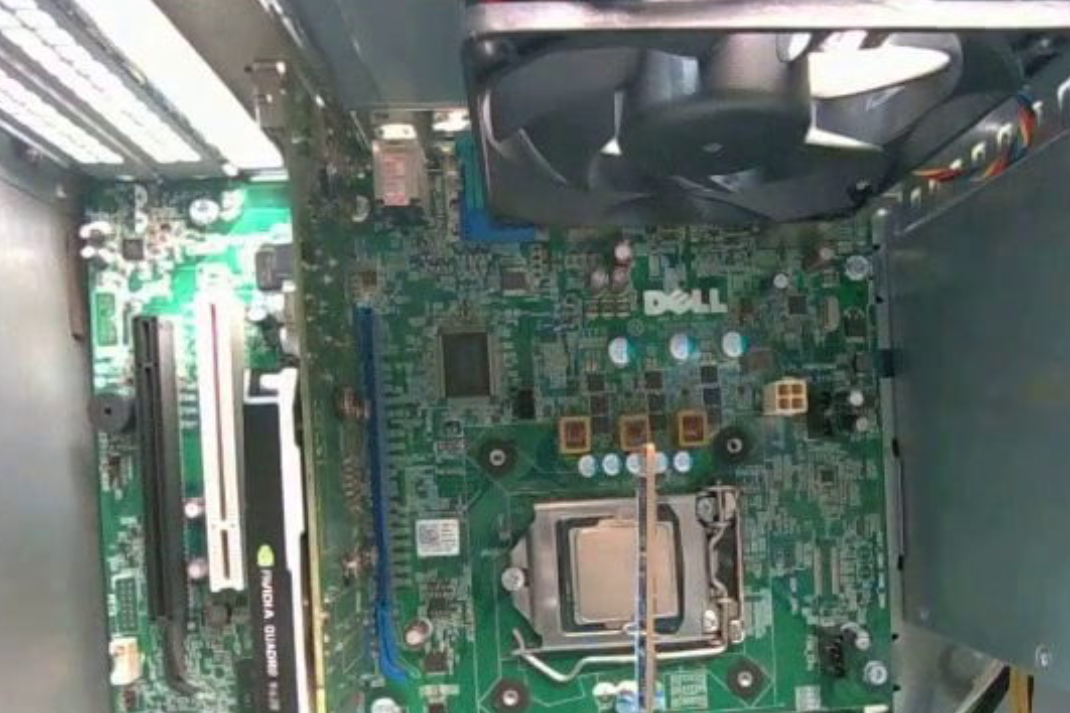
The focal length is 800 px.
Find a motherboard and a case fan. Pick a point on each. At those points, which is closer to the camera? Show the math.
Motherboard: at (460, 385), depth ≈ 24.8 cm
Case fan: at (760, 85), depth ≈ 13.9 cm
Compare the depths: 13.9 < 24.8
Answer: case fan
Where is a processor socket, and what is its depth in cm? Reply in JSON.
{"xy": [619, 575], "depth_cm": 24.7}
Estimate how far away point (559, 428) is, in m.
0.245
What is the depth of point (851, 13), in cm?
11.0
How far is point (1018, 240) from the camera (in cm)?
19.7
